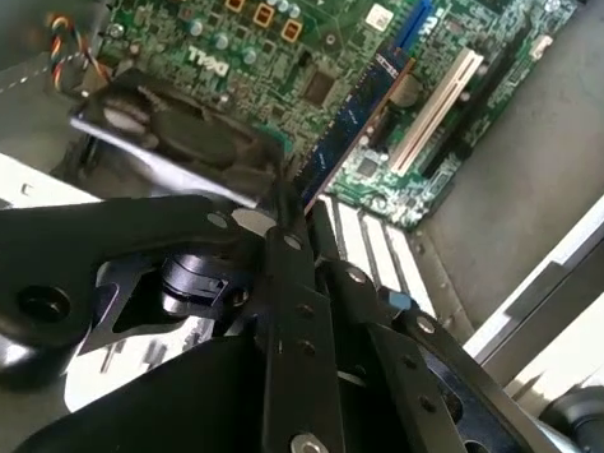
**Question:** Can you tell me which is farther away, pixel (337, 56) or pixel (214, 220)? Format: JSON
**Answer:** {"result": "pixel (337, 56)"}

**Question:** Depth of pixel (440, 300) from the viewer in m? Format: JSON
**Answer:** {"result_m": 0.304}

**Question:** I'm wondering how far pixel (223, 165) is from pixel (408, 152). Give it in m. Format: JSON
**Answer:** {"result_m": 0.151}

